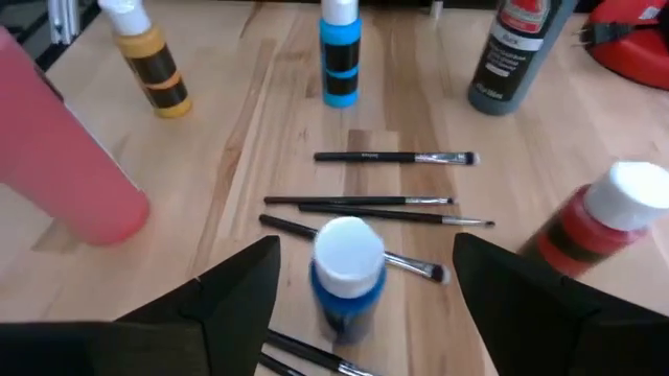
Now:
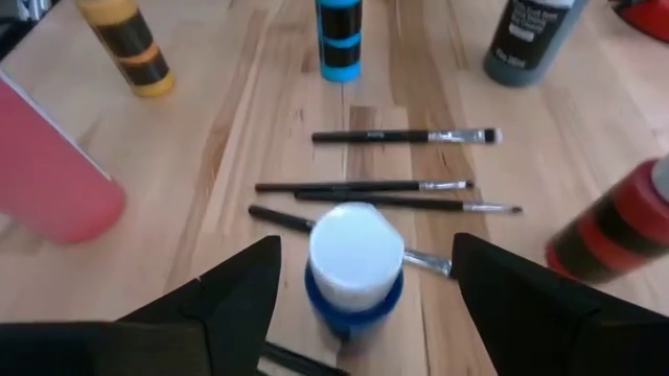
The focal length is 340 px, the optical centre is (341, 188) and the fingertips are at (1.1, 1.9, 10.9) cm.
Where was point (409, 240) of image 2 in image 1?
[396, 247]
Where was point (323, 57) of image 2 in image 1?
[326, 86]
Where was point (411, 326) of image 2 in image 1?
[396, 318]
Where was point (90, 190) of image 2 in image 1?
[123, 199]
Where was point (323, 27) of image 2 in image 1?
[326, 61]
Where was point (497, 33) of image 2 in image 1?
[478, 68]
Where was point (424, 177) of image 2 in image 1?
[411, 193]
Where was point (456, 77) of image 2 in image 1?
[442, 105]
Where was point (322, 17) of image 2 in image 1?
[326, 52]
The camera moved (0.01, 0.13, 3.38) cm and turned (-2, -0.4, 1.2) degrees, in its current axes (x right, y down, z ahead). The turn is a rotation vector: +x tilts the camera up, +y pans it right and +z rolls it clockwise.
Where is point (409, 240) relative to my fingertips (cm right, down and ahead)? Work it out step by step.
Same point in image 1: (396, 247)
Lens distortion: small
Corrected for the turn = (396, 247) rotated by (2, 0.4, -1.2) degrees = (399, 234)
Parallax in x = 399 − 409 = -10 px
Pixels from centre = 399 − 341 = 58 px
Depth = (focal length × move right − pixels from centre × move ahead) / parallax = (340 × 0.01 − 58 × 3.38) / (-10) = (3.4 − 196.04) / (-10) = -192.64 / (-10) = 19.3 cm
Right of the camera = (x − centre x) × depth / focal length = (409 − 341) × 19.3 / 340 = 3.9 cm
Down from the camera = (y − centre y) × depth / focal length = (240 − 188) × 19.3 / 340 = 3.0 cm
From the fingertips = (right, down, depth) − fingertips = (3.9, 3.0, 19.3) − (1.1, 1.9, 10.9) = (2.8, 1.1, 8.4) cm
If I closed now, would that point be between the fingertips? no
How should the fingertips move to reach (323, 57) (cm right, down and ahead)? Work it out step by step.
Same point in image 1: (326, 86)
Lens distortion: small
Corrected for the turn = (326, 86) rotated by (2, 0.4, -1.2) degrees = (326, 73)
Parallax in y = 73 − 57 = 16 px
Pixels from centre = 73 − 188 = -115 px
Depth = (focal length × move down − pixels from centre × move ahead) / parallax = (340 × 0.13 − (-115) × 3.38) / 16 = (44.2 − (-388.7)) / 16 = 432.9 / 16 = 27.1 cm
Right of the camera = (x − centre x) × depth / focal length = (323 − 341) × 27.1 / 340 = -1.4 cm
Down from the camera = (y − centre y) × depth / focal length = (57 − 188) × 27.1 / 340 = -10.4 cm
From the fingertips = (right, down, depth) − fingertips = (-1.4, -10.4, 27.1) − (1.1, 1.9, 10.9) = (-2.5, -12.3, 16.2) cm
If I closed now, would that point be between the fingertips? no
